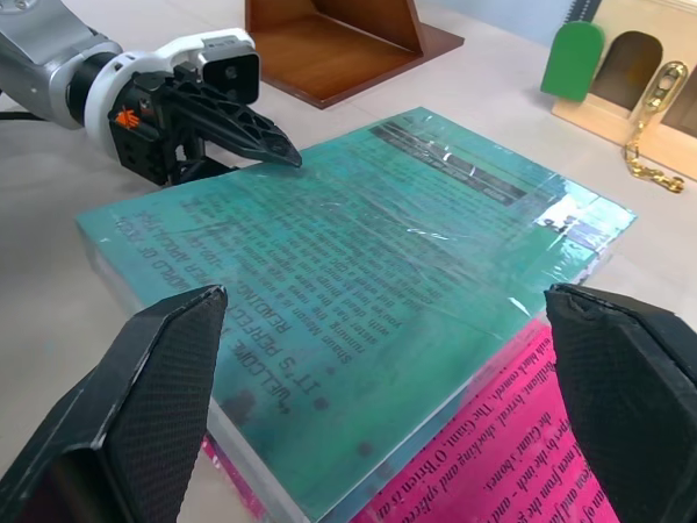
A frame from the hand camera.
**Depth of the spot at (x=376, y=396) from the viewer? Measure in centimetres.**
14.7 centimetres

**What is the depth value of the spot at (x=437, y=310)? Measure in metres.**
0.180 metres

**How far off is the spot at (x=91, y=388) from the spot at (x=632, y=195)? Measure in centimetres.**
42.6 centimetres

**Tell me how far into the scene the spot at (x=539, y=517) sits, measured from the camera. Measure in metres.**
0.158 metres

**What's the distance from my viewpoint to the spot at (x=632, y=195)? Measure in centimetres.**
38.2 centimetres

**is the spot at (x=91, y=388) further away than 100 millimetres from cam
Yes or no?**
no

